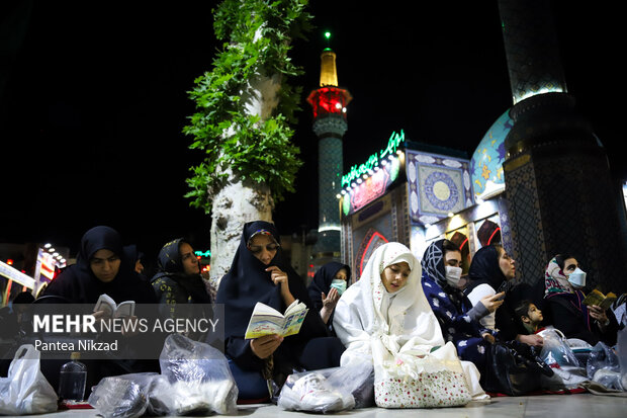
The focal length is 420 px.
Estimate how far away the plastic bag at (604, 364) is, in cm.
305.0
